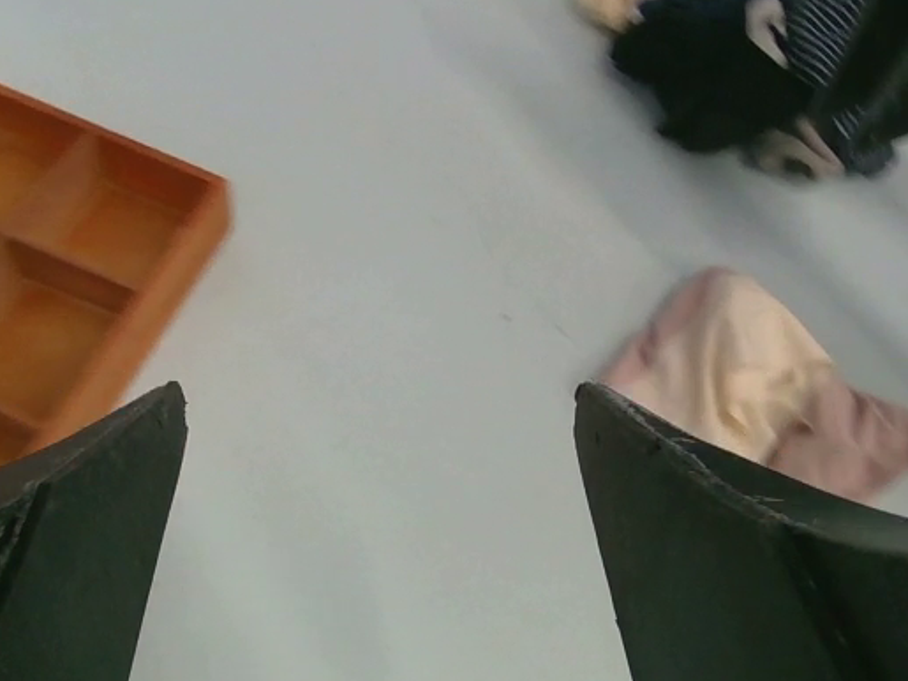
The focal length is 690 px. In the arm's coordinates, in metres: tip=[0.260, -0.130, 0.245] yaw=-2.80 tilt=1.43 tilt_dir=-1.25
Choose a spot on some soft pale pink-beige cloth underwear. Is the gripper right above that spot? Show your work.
Soft pale pink-beige cloth underwear: at (725, 364)
Where the gripper would land: (323, 595)
Gap right in the picture ≈ 0.231 m
Gap up in the picture ≈ 0.125 m
Picture right, in the arm's axes = (cos(yaw), sin(yaw)) = (cos(-2.80), sin(-2.80)) = (-0.942, -0.335)
Picture up, in the arm's axes = (-sin(yaw), cos(yaw)) = (0.335, -0.942)
Move = gap right × picture right + gap up × picture up = 0.231 × (-0.942, -0.335) + 0.125 × (0.335, -0.942) = (-0.176, -0.195) m
Target = tip + move = (0.260, -0.130) + (-0.176, -0.195) = (0.084, -0.325) m
Length of the move = √((-0.176)² + (-0.195)²) = 0.263 m
Lined up (within 0.02 m)? 0.263 ≥ 0.02, so no
